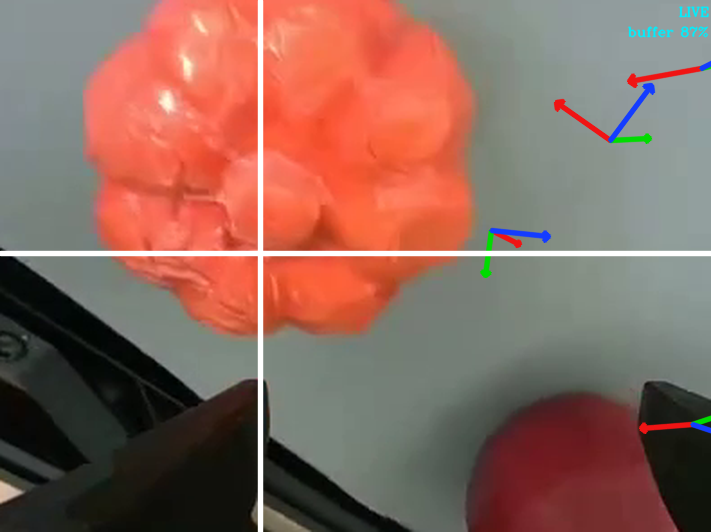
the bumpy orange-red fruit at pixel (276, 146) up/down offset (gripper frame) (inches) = 2 up
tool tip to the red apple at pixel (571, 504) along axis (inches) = 1
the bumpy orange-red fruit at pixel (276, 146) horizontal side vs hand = left
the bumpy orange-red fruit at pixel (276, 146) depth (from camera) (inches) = 4
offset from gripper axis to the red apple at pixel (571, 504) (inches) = 1 to the right; 2 down
